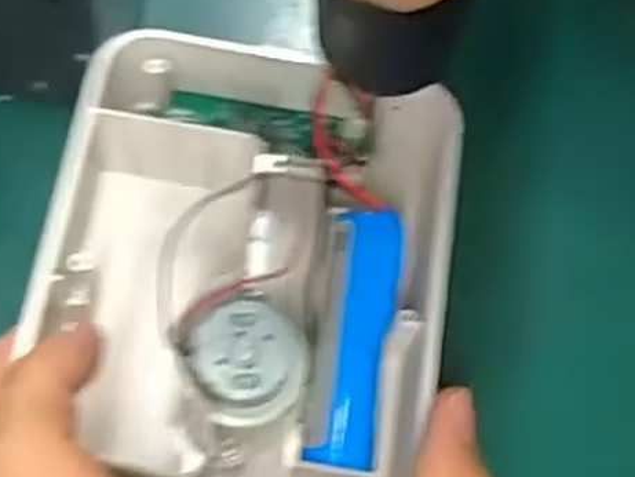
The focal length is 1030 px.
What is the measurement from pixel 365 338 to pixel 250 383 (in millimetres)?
36

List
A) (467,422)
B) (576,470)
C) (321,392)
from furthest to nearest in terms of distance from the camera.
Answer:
(576,470) > (321,392) > (467,422)

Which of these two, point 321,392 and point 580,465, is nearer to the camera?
point 321,392

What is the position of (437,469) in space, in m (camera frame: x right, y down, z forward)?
(0.027, 0.051, 0.234)

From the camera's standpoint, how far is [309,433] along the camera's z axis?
0.260m

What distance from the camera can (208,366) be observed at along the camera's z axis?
24.9 centimetres

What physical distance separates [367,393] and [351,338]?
0.015 m

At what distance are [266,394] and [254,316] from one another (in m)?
0.020

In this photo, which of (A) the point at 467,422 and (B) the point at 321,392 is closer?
(A) the point at 467,422

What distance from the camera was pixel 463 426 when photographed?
0.785 ft

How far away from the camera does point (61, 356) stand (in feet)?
0.716

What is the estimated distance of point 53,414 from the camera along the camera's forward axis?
207 millimetres

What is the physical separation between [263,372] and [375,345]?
0.033 meters

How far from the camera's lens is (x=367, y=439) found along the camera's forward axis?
25.7cm

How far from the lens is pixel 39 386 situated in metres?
0.211

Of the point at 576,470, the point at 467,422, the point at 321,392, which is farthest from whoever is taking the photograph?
the point at 576,470

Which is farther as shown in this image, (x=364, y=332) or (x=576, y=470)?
(x=576, y=470)

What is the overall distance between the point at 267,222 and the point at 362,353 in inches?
1.94

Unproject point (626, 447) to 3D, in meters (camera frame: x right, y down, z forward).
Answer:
(0.102, 0.069, 0.349)

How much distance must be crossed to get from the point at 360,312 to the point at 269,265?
3.3 centimetres

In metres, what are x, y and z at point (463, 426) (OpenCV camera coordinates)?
(0.033, 0.043, 0.239)

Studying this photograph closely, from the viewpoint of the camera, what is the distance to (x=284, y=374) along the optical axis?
0.818 feet

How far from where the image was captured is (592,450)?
0.350m
